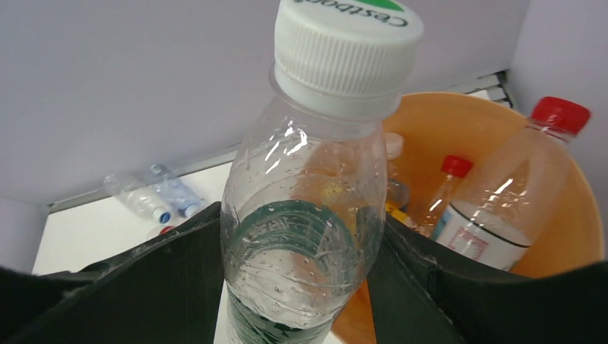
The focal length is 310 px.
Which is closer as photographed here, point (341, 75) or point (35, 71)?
point (341, 75)

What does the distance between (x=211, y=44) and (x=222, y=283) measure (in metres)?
0.413

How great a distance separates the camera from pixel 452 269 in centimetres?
7.3

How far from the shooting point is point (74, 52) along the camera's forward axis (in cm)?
44.3

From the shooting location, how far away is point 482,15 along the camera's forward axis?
446 mm

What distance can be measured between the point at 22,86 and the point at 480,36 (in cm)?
72.5

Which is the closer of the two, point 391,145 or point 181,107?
point 391,145

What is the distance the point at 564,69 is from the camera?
0.392 meters

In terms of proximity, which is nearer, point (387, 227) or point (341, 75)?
point (341, 75)

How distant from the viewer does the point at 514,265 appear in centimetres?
22.8

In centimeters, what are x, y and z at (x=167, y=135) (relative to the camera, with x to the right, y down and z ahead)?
(-28.1, -7.4, 63.6)

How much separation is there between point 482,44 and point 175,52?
0.475m

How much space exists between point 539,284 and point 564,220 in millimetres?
259

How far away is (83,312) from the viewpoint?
5.1 cm

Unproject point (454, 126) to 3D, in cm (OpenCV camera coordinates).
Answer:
(15.2, -4.6, 31.6)

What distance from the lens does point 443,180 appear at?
374mm

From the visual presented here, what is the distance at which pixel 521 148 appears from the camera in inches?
9.21
